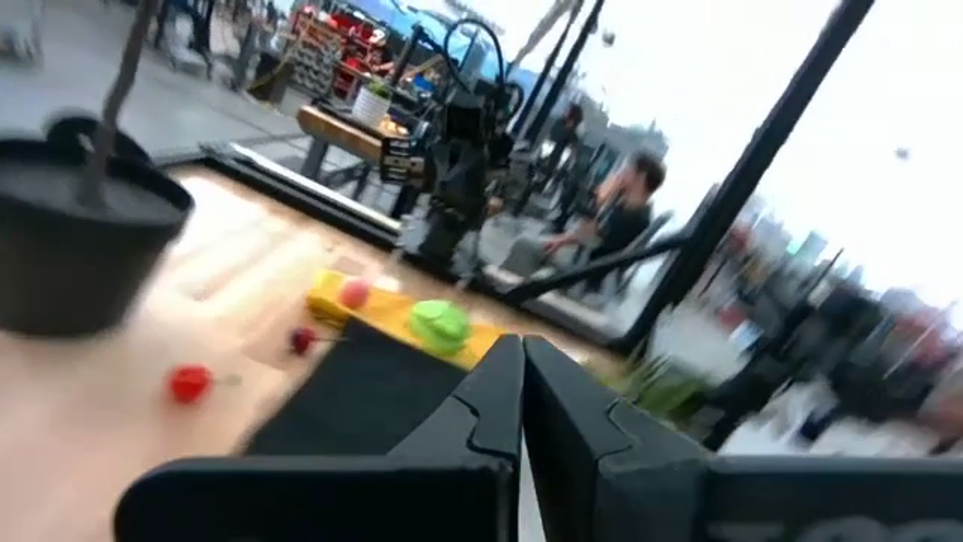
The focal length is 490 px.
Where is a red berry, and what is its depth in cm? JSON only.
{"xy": [191, 378], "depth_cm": 30.8}
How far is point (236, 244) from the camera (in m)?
0.541
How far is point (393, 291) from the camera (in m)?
0.603
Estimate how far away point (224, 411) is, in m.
0.323
